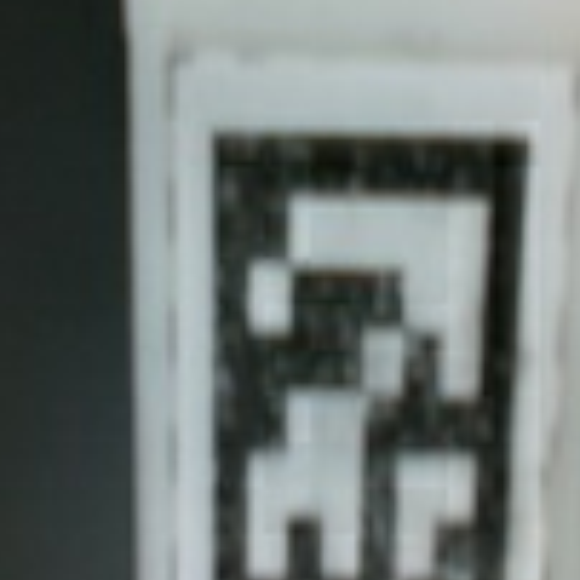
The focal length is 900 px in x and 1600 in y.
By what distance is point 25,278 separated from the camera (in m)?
0.133

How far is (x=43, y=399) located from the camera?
13.6 centimetres

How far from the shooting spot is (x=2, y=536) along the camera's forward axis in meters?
0.140

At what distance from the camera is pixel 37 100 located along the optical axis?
0.128m

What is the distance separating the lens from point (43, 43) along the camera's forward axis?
12.7cm

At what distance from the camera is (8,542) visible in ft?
0.460

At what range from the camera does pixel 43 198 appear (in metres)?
0.131

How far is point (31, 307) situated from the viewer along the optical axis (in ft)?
0.438

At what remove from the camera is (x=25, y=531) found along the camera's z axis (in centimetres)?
14.0
